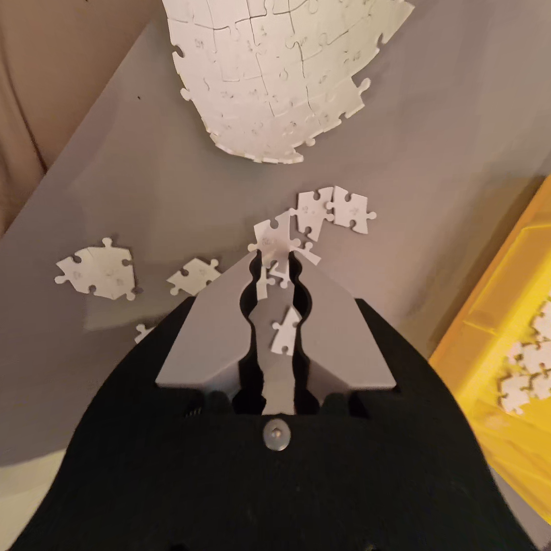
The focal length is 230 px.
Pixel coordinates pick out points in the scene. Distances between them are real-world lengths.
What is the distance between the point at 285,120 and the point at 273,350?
6.65 inches

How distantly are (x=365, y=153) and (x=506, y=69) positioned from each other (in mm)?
117

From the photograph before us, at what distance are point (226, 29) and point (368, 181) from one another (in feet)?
0.430

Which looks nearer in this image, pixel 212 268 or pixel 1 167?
pixel 212 268

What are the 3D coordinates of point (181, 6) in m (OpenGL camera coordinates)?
(-0.050, 0.143, -0.123)

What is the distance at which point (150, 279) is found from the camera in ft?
0.572

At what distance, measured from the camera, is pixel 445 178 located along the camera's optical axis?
17.7 cm

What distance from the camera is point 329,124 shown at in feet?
0.481

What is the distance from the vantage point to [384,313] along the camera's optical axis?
0.192 m

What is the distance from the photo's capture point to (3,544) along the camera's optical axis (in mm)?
200

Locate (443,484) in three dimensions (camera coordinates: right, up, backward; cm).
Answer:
(3.1, -3.9, -4.3)

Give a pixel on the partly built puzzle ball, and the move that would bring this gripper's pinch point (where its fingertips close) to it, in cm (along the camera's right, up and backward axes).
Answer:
[268,74], offset (-0.5, 11.9, -0.1)

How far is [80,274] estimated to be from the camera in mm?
167

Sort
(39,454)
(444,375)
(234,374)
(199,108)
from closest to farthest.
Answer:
(234,374) → (199,108) → (444,375) → (39,454)

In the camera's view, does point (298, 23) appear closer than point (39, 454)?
Yes

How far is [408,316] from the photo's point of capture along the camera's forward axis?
0.194 meters

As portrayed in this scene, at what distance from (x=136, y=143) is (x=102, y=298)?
0.375 feet

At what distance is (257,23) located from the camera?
0.469ft
